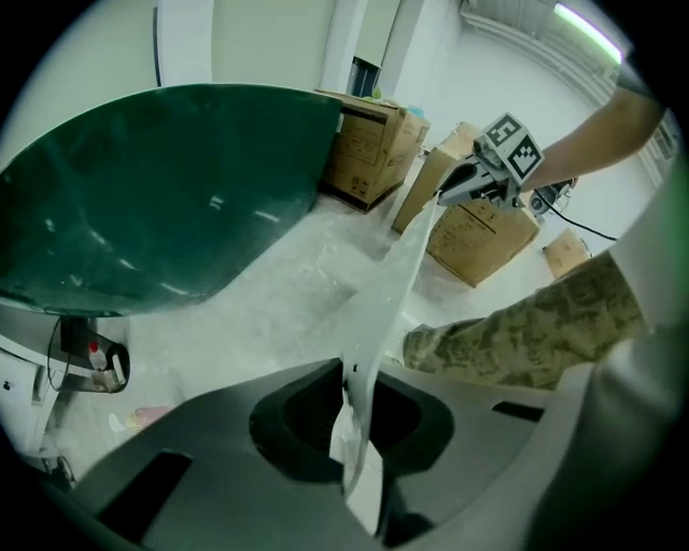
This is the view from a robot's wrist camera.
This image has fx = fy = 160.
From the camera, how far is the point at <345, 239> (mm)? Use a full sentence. Relative to the camera, the point at <345, 239> sits at a depth of 761 mm.
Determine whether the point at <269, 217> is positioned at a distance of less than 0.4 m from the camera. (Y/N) N
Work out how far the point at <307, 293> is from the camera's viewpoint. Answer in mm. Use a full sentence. The range from the camera to the point at <307, 293> is 578 mm.
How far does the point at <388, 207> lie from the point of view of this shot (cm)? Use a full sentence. The distance between the lens and the point at <388, 207> is 102.1 cm.
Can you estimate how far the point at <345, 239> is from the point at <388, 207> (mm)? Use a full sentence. Between the point at <388, 207> and the point at <345, 239>, the distance is 484 mm.
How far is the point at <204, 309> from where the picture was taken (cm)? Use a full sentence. The distance between the lens and the point at <204, 309> is 45.4 cm.
